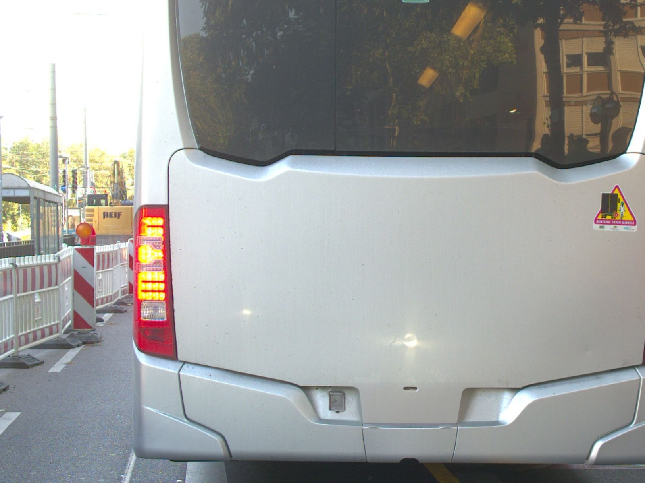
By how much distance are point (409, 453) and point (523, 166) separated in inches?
53.7

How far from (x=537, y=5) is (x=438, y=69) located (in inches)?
20.6

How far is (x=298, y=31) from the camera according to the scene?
608cm

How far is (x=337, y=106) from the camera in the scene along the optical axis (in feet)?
19.9

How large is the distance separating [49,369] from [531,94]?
29.3ft

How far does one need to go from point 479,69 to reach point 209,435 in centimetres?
199

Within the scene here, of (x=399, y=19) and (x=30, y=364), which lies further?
(x=30, y=364)

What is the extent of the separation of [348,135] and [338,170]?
0.17 metres

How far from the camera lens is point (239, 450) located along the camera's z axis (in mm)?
6106

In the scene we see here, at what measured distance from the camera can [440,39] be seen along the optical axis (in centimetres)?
604

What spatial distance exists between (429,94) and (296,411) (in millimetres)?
1508

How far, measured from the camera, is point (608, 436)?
6108mm

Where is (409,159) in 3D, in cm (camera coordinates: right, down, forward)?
(38, -36, 607)

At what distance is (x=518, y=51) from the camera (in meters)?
6.08

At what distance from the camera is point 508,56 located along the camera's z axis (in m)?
6.06

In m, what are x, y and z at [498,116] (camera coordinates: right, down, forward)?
(0.78, -0.55, 6.08)

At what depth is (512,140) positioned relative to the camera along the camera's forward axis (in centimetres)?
612

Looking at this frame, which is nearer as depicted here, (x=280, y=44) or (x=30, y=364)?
(x=280, y=44)

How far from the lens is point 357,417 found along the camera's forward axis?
6064 mm

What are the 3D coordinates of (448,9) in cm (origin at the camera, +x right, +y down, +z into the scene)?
(55, -101, 605)

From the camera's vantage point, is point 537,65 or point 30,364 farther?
point 30,364
